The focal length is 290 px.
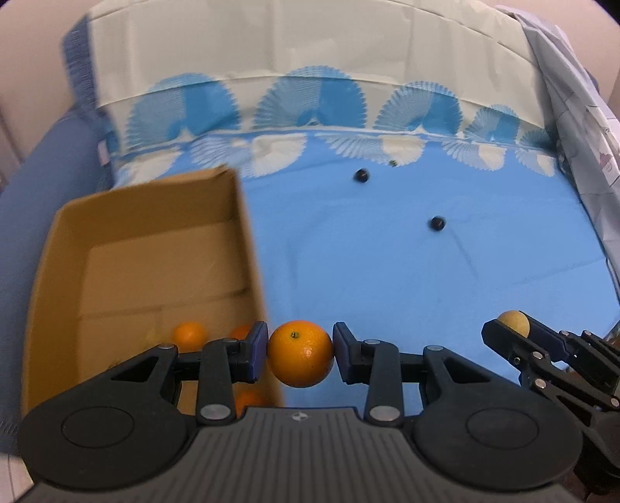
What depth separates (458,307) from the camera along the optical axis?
401 millimetres

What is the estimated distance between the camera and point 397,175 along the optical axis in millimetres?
573

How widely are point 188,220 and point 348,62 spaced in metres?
0.489

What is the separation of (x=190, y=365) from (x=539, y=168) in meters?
1.048

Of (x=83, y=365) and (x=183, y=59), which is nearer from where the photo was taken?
(x=83, y=365)

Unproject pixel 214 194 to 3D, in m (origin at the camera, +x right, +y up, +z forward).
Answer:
(-0.125, 0.092, 0.395)

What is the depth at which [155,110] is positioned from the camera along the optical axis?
1.671 ft

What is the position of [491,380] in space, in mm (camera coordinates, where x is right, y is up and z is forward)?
(56, -36, 66)

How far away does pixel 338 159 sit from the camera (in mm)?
587

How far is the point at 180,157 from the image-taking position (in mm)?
585

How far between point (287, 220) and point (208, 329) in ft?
0.764

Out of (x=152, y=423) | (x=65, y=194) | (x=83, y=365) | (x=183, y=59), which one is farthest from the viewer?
(x=183, y=59)

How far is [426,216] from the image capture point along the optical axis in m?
0.511

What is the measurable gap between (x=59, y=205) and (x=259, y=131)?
451 mm

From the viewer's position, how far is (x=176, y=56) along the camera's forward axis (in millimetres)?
447

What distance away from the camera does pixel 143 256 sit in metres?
0.397

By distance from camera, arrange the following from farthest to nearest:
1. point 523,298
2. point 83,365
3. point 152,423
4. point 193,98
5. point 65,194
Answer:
point 193,98 → point 523,298 → point 65,194 → point 83,365 → point 152,423

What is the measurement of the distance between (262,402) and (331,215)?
332mm

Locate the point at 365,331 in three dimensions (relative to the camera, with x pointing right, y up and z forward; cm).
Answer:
(8.7, -9.9, 38.0)

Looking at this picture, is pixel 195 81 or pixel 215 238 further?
pixel 195 81

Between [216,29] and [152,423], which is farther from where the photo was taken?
[216,29]

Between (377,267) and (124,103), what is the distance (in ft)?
2.020

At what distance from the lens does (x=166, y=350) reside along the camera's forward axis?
90 mm
